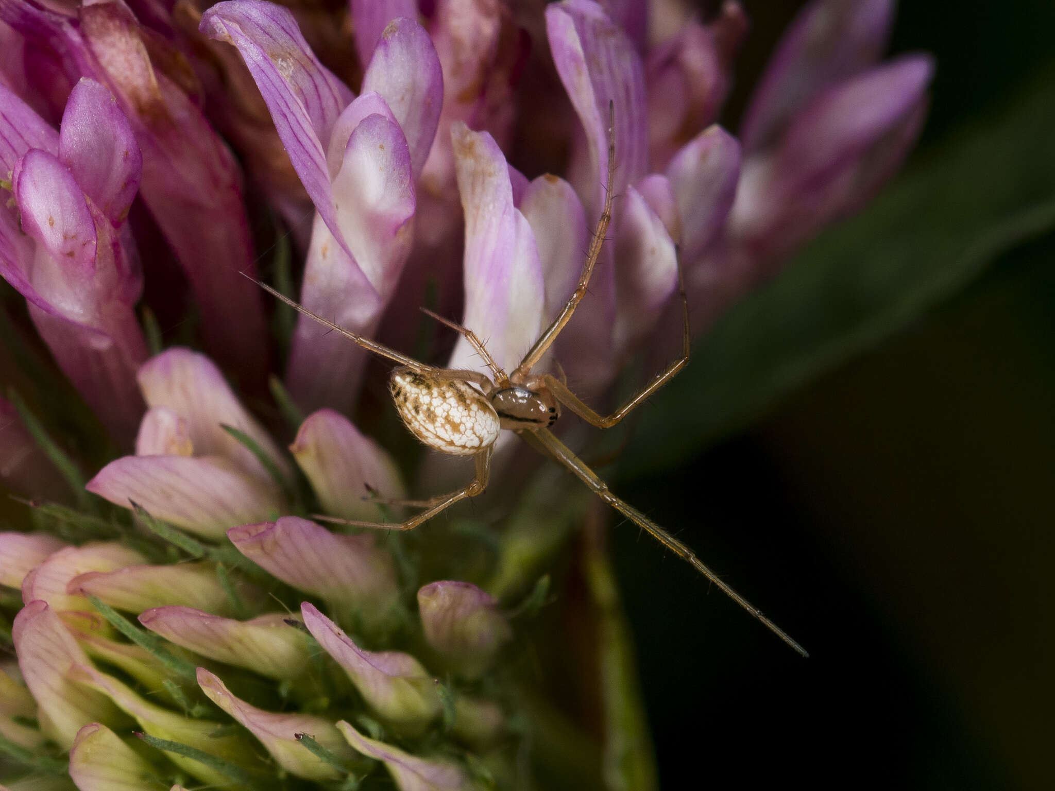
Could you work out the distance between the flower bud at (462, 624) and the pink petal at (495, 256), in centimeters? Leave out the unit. 0.8
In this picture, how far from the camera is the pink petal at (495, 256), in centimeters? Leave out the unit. 3.2
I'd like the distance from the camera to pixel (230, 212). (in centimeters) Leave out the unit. 3.3
